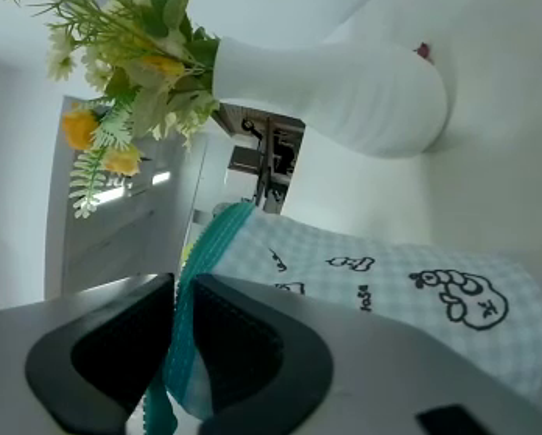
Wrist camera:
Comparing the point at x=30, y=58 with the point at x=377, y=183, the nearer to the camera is the point at x=377, y=183.
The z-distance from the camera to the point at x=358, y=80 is sixteen centimetres.
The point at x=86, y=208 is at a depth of twelve centimetres.
